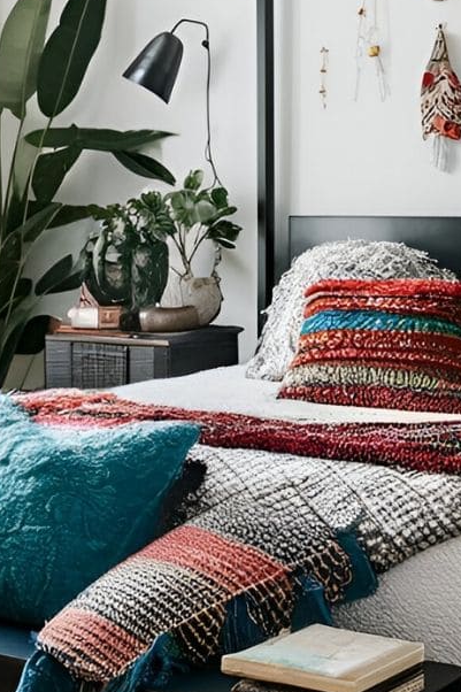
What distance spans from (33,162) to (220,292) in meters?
0.79

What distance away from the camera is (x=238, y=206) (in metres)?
5.34

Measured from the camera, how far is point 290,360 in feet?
14.2

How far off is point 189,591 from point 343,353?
1.62m

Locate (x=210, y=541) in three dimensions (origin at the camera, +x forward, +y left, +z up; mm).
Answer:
(2647, 31, -325)

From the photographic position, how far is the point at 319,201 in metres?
5.21

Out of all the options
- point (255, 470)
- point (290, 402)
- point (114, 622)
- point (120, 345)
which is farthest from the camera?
point (120, 345)

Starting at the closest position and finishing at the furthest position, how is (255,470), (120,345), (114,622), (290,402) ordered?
(114,622), (255,470), (290,402), (120,345)

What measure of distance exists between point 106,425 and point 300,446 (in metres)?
0.47

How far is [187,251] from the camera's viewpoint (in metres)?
5.34

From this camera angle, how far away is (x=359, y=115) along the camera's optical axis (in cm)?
509

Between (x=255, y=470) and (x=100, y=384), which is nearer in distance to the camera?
(x=255, y=470)

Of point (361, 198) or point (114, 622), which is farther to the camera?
point (361, 198)

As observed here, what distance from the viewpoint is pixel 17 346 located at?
562cm

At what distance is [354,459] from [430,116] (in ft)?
7.00

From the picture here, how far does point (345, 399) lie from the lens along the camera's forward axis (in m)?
3.96

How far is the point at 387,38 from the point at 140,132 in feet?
3.13

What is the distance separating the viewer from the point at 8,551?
8.94 feet

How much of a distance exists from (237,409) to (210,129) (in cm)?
184

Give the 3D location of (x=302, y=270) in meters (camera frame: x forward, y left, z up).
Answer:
(4.58, -0.21, 0.22)

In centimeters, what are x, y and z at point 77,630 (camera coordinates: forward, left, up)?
(248, 24, -44)

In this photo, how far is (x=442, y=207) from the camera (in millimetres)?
4935

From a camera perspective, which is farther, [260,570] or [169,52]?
[169,52]
